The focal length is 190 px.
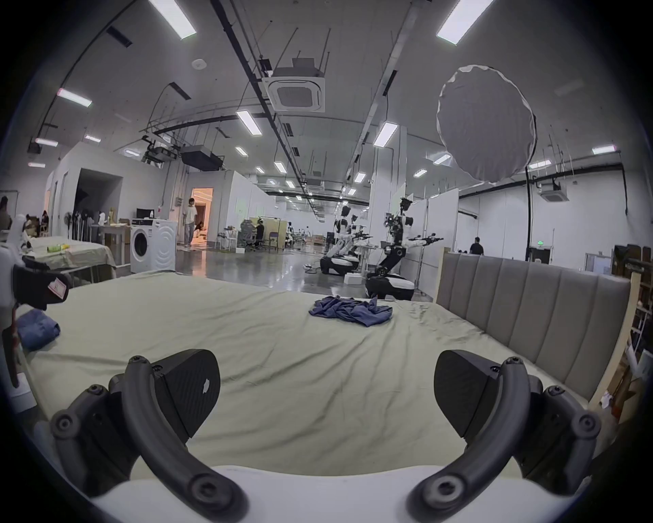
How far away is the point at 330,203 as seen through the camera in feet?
23.34

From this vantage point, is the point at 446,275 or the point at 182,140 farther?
the point at 182,140

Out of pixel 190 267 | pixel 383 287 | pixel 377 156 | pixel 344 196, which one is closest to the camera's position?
pixel 383 287

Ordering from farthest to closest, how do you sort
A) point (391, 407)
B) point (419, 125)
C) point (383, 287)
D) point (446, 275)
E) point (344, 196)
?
point (344, 196), point (419, 125), point (383, 287), point (446, 275), point (391, 407)

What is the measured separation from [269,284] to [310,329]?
2.54 m

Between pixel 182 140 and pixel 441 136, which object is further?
pixel 182 140

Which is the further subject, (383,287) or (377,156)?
(377,156)

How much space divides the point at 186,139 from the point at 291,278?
6518 millimetres

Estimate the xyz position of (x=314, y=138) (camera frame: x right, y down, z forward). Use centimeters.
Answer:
(-42.9, -435.7, 593.7)

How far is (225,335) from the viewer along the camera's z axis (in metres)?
0.51

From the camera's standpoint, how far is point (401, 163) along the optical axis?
5730mm

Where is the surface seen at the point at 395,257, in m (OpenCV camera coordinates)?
(1.003, -0.065, 2.682)

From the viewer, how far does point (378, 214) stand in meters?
6.03

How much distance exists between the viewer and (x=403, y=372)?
0.44 meters

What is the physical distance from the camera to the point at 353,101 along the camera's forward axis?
4.14 metres

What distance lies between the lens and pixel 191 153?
483.5cm

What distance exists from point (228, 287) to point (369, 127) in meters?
6.67

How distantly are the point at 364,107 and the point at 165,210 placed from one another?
292.28 inches

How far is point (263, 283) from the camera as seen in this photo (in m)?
3.05

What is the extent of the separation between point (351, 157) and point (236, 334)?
735.9 cm

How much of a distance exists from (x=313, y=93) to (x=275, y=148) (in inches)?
163.26

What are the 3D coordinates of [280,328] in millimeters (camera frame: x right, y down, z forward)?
(-155, 227, 624)

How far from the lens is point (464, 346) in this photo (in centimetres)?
55.1
